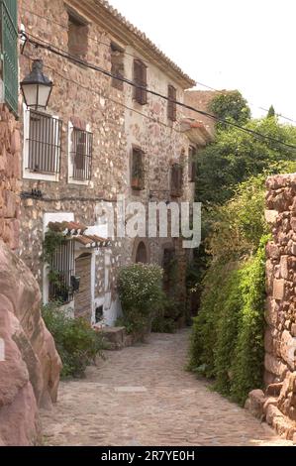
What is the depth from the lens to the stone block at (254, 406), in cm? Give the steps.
Opposite edges: (260, 389), (258, 419)
Actual span across the line of sight ~ 34.5 cm
Span in pixels = sqrt((260 - 258)**2 + (419 - 389)**2) = 30 px
Focal length ~ 610 px
Depth = focal length * actual span / span in pixels = 610 * 34.5 / 30 = 701.5 cm
